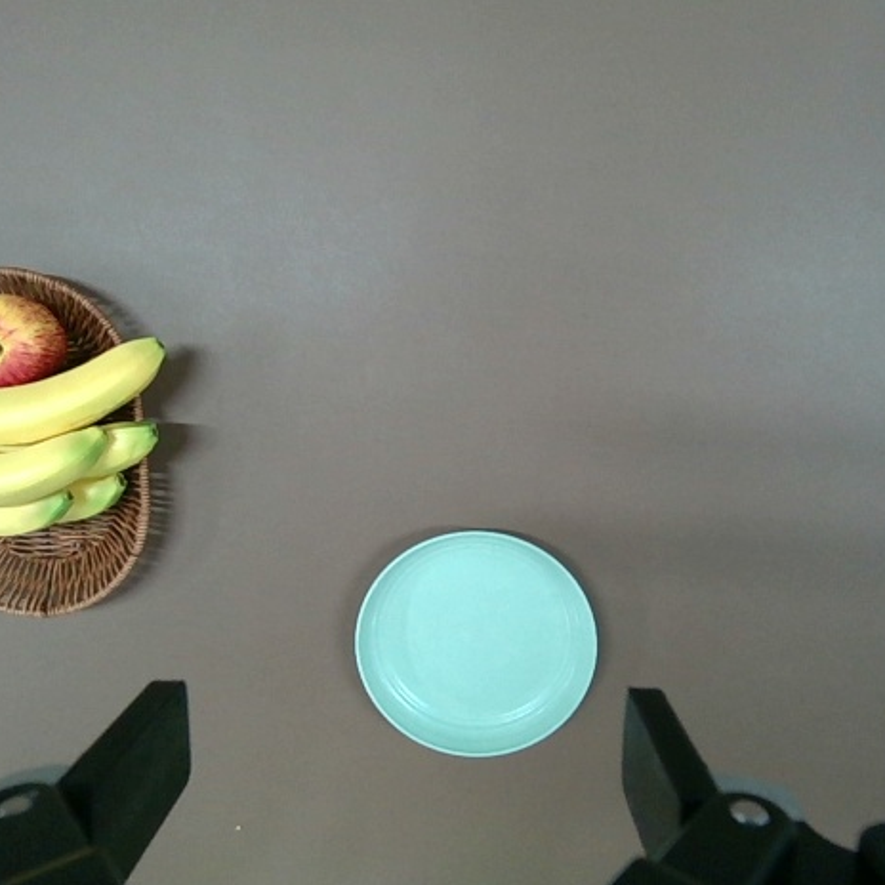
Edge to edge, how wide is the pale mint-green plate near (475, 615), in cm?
~20.1 cm
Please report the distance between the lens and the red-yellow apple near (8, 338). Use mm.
~536 mm
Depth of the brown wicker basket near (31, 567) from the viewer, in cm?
~62.1 cm
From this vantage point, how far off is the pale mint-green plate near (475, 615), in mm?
~625 mm
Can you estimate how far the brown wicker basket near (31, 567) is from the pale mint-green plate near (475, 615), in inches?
~14.9 in
